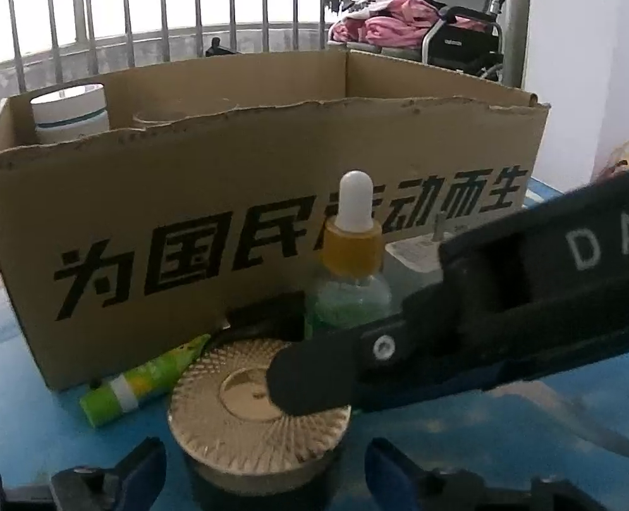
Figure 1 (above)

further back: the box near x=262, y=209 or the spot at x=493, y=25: spot at x=493, y=25
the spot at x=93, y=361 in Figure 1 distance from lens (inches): 7.7
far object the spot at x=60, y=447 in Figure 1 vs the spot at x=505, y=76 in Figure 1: spot at x=505, y=76 in Figure 1
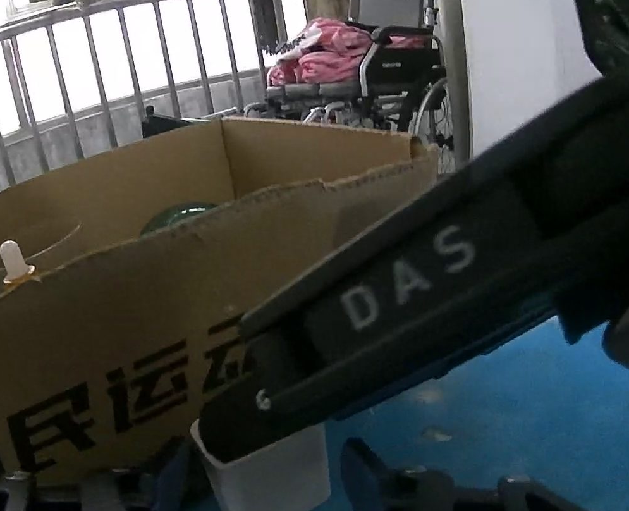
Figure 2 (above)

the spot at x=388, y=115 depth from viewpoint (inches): 57.9
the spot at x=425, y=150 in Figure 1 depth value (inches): 9.2
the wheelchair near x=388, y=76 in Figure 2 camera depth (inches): 56.2
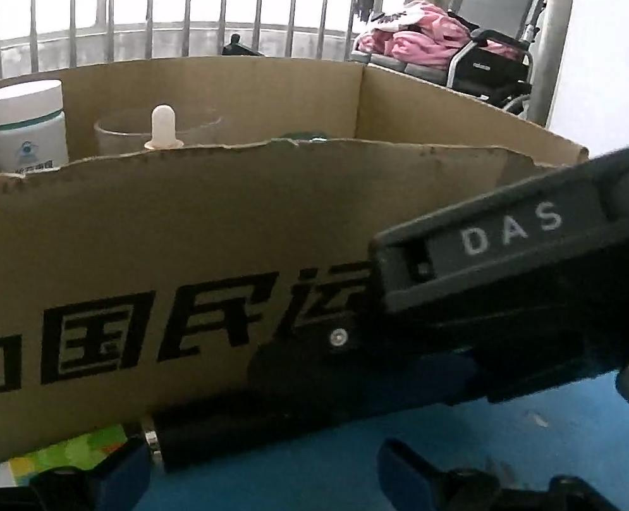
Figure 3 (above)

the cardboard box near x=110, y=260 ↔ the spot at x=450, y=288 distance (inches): 3.5
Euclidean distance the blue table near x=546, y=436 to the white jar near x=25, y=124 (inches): 12.6
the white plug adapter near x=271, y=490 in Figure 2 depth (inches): 6.0
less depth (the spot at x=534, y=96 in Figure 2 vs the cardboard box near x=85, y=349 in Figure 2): cardboard box near x=85, y=349 in Figure 2
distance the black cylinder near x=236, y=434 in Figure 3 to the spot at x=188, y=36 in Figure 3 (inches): 76.4
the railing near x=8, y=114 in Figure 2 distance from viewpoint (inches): 60.6
